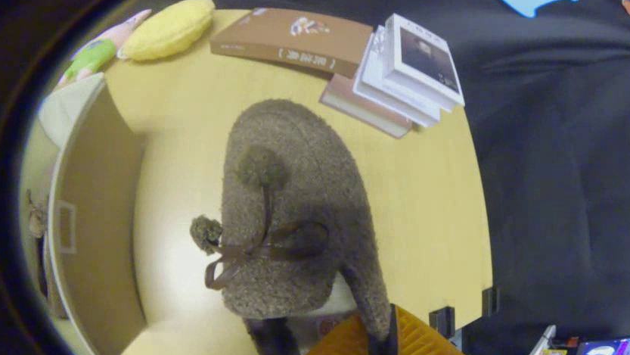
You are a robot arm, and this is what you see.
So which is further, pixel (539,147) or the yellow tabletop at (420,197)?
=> pixel (539,147)
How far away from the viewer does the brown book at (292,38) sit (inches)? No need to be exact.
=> roughly 14 inches
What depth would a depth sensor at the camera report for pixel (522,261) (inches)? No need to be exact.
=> roughly 29 inches
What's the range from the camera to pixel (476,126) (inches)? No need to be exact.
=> roughly 39 inches
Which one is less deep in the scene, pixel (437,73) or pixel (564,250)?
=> pixel (437,73)
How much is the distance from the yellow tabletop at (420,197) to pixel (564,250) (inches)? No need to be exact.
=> roughly 33 inches
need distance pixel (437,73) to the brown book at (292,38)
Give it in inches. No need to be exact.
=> roughly 11 inches
